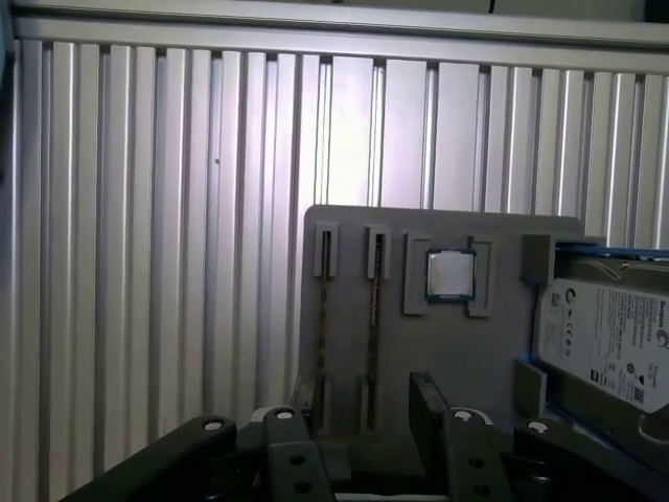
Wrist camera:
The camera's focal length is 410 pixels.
### Please compute the straight-line distance between the counter at (157, 260) and the processor chip at (451, 274). Report lengths in mm. Answer in JSON.
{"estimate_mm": 212}

### Distance, the point at (568, 192) to the gray holder at (470, 356)? Report lengths in mm. Answer in JSON.
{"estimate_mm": 143}

### What's the depth to the ram at (373, 325)? Report lengths in mm. Answer in JSON.
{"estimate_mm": 298}

### Camera distance of the gray holder at (470, 356)? Report lengths in mm. Answer in JSON.
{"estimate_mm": 303}

### Find the depth of the point at (255, 22). Report lengths in mm. Answer in JSON.
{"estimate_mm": 295}

